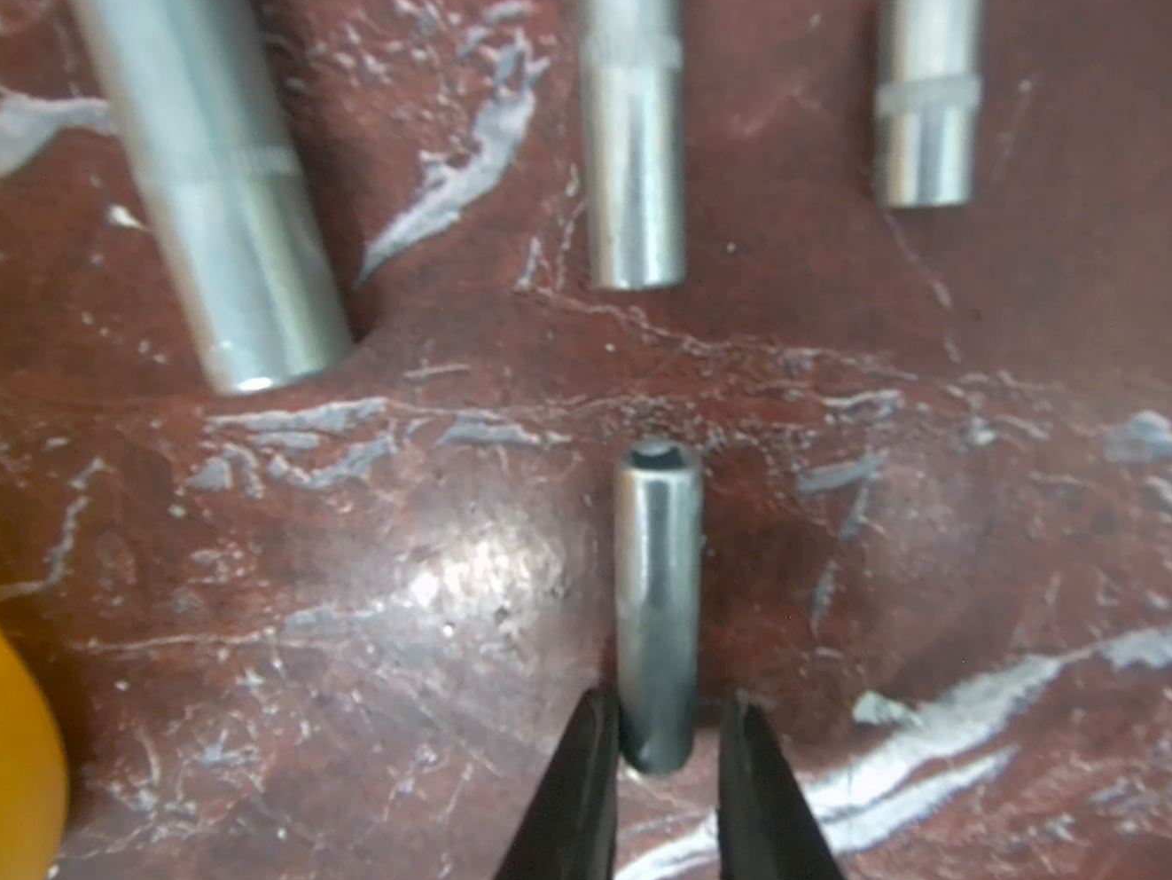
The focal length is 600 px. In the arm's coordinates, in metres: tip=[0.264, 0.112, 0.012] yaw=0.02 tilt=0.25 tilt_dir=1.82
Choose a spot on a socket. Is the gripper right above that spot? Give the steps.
Socket: pixel (658, 592)
Going straight down, the gripper lands at: (667, 718)
Offset right in the picture ≈ -0.002 m
Offset up in the picture ≈ 0.023 m
Picture right, in the arm's axes = (cos(yaw), sin(yaw)) = (cos(0.02), sin(0.02)) = (1.000, 0.020)
Picture up, in the arm's axes = (-sin(yaw), cos(yaw)) = (-0.020, 1.000)
Move = offset right · picture right + offset up · picture up = -0.002 · (1.000, 0.020) + 0.023 · (-0.020, 1.000) = (-0.002, 0.023) m
Goal = tip + move = (0.264, 0.112) + (-0.002, 0.023) = (0.262, 0.135) m
Distance to move = √((-0.002)² + 0.023²) = 0.023 m
Lined up (within 0.02 m)? 0.023 ≥ 0.02, so no
